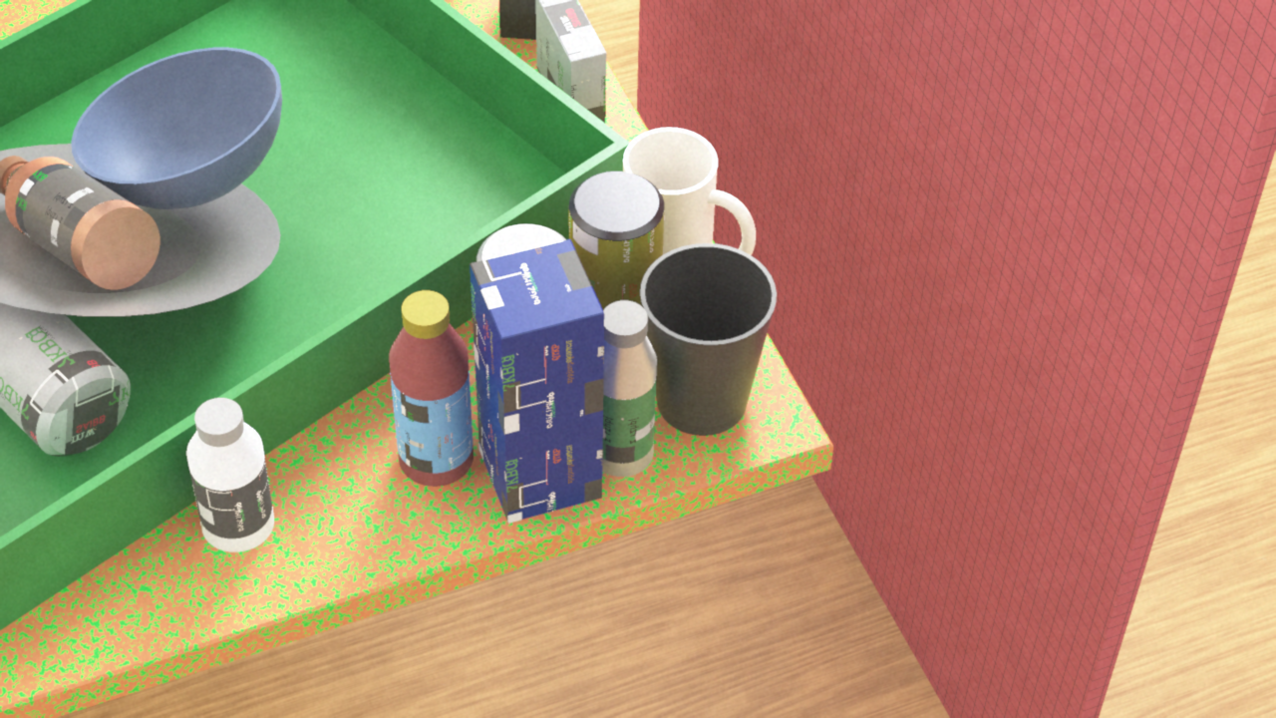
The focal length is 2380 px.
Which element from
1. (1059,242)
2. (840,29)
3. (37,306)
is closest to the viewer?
(37,306)

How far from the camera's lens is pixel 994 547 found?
2197mm

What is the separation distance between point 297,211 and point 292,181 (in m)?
0.03

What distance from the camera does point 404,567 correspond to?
158.6cm

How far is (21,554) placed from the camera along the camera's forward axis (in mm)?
1517

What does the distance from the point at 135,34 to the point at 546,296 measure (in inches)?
22.45

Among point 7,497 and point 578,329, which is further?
point 7,497

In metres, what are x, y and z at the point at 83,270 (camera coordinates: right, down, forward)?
(-0.374, -0.059, 1.605)

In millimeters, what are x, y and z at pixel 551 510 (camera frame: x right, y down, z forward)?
(-58, 102, 1617)

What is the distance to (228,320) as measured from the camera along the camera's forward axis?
5.646 feet

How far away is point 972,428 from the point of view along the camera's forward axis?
2.17 meters

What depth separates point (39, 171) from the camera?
1660mm

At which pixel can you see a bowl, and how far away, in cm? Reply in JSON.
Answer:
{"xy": [181, 128], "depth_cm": 176.5}

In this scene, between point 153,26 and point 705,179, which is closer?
point 705,179

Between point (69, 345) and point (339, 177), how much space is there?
0.29 metres

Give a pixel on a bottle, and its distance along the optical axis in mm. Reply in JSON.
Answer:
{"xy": [431, 393], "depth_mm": 1555}

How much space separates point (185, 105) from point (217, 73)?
0.04 metres

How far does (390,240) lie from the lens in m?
1.77

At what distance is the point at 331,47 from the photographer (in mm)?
1911
